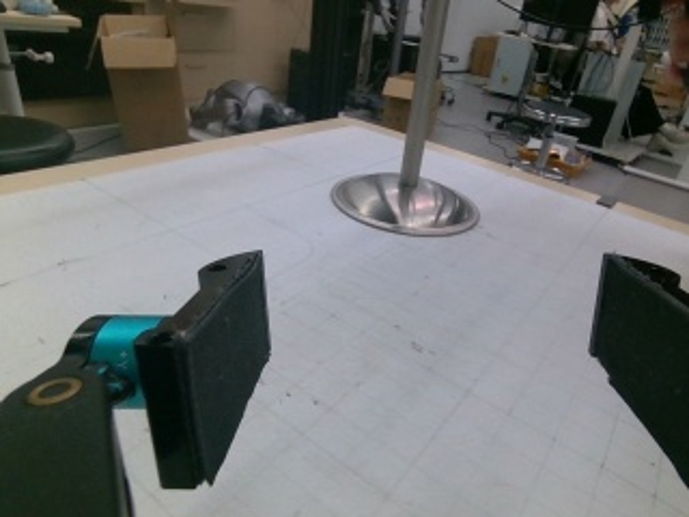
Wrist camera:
**The spot at (586, 255) and the spot at (420, 468): which is further from the camera?**
The spot at (586, 255)

**Which object has the greater depth, the spot at (614, 263) or the spot at (33, 233)?**
The spot at (33, 233)

**I need to know: is the spot at (573, 164) nearer the camera than the spot at (666, 395) is?**
No

